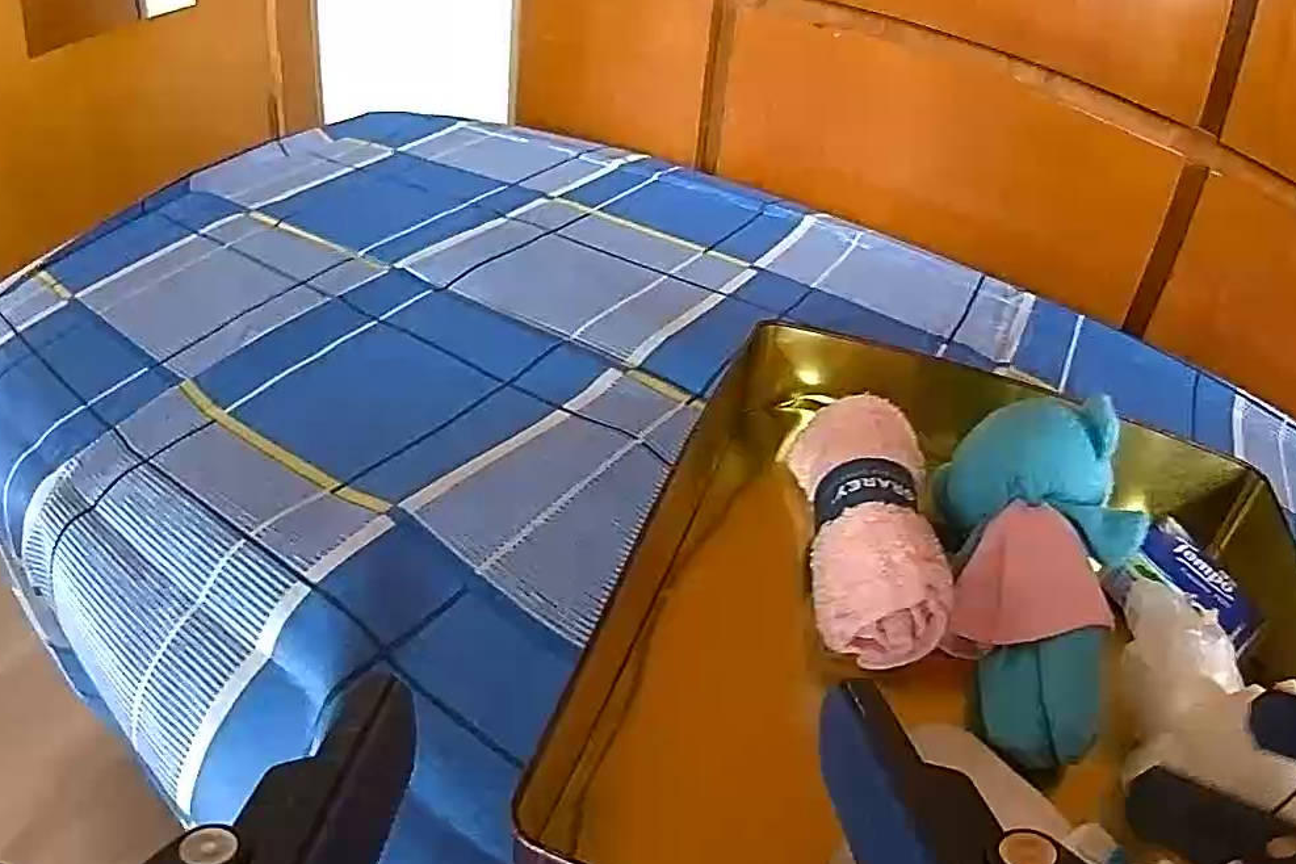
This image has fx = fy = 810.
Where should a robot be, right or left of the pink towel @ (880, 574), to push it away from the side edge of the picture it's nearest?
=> Right.
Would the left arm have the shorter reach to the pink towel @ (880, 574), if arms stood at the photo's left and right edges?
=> No.
